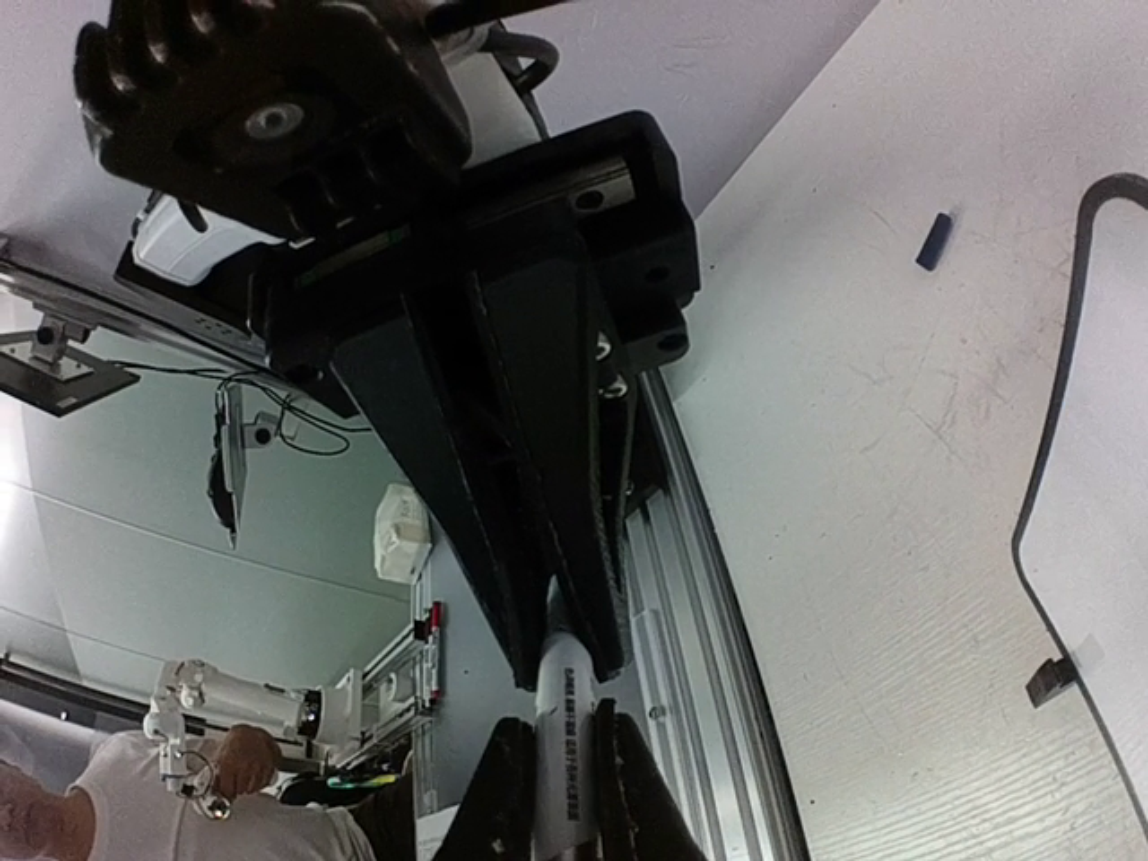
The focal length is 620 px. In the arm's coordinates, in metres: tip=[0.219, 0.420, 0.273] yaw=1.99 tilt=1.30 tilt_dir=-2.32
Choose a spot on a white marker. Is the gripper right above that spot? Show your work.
White marker: pixel (565, 705)
Where the gripper would land: (1025, 724)
Error right in the picture ~ 0.002 m
Error up in the picture ~ 0.005 m
Picture right, in the arm's axes = (cos(yaw), sin(yaw)) = (cos(1.99), sin(1.99)) = (-0.407, 0.913)
Picture up, in the arm's axes = (-sin(yaw), cos(yaw)) = (-0.913, -0.407)
Move = error right * picture right + error up * picture up = 0.002 * (-0.407, 0.913) + 0.005 * (-0.913, -0.407) = (-0.005, 0.000) m
Target = tip + move = (0.219, 0.420) + (-0.005, 0.000) = (0.214, 0.420) m
Length of the move = sqrt((-0.005)**2 + 0.000**2) = 0.005 m
Lined up (within 0.02 m)? 0.005 < 0.02, so yes
